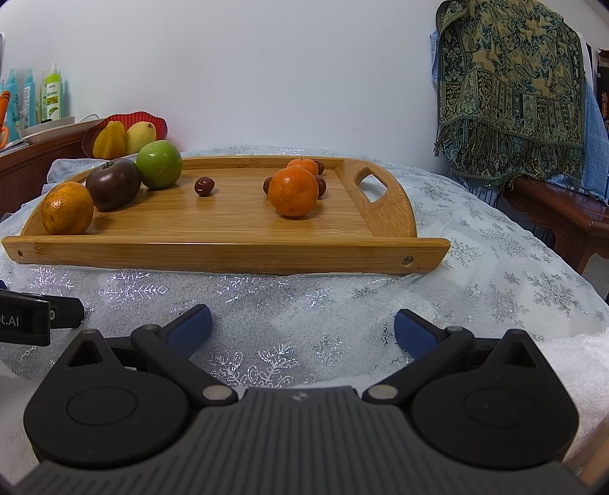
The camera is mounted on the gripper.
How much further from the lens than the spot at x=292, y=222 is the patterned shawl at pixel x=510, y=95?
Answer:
287 mm.
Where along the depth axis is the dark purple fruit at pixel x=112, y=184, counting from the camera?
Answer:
233 mm.
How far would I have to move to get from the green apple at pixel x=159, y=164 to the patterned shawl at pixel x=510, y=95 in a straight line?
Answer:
815 mm.
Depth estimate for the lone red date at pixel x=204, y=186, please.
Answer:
277 mm.
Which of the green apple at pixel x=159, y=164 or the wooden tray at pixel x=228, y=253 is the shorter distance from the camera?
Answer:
The wooden tray.
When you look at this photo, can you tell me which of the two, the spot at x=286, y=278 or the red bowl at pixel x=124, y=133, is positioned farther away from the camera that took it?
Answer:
The red bowl at pixel x=124, y=133.
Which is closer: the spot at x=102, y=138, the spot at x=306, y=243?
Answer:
The spot at x=306, y=243.
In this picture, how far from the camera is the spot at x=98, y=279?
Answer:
163 mm.
